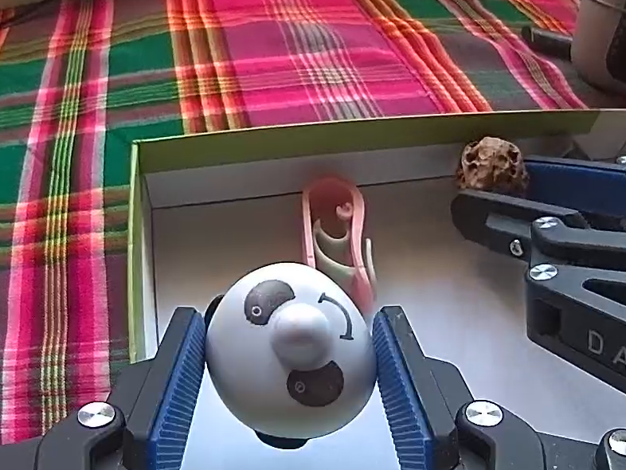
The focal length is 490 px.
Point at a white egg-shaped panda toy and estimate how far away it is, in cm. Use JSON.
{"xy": [288, 342], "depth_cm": 10.4}
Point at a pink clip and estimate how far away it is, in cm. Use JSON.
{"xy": [337, 248], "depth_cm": 16.1}
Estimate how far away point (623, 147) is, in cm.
21.5
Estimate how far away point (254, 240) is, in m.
0.177
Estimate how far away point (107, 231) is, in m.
0.177
